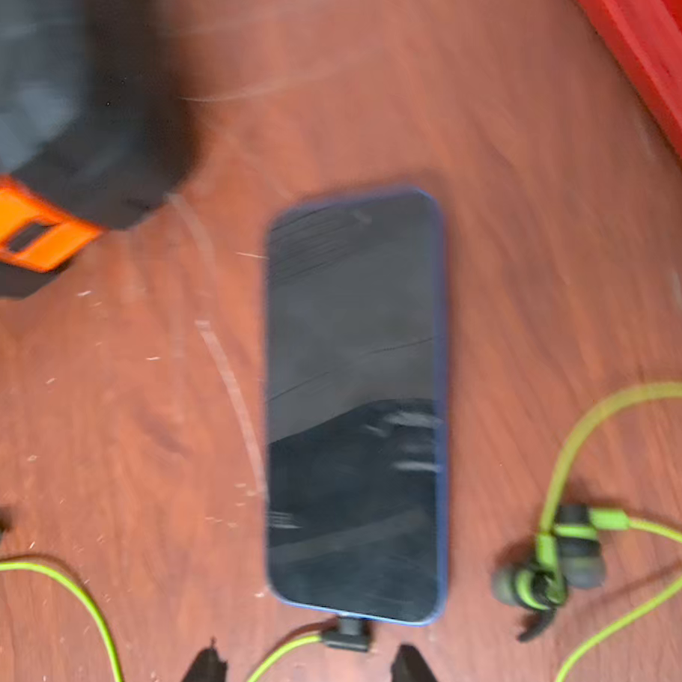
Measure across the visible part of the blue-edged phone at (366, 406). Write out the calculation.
Real span ≈ 7.1 cm
Edge pixels: (266, 407), (445, 406)
Apparent span = sqrt((445 - 266)^2 + (407 - 406)^2) = 179 px
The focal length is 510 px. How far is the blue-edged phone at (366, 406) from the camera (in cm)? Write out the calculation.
Depth = focal length * real span / apparent span = 510 * 7.1 / 179 = 20.2 cm
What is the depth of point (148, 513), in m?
0.24
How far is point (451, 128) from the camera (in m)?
0.19
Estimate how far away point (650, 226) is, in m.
0.16
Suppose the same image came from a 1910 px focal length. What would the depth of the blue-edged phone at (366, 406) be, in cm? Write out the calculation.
Depth = focal length * real span / apparent span = 1910 * 7.1 / 179 = 75.8 cm
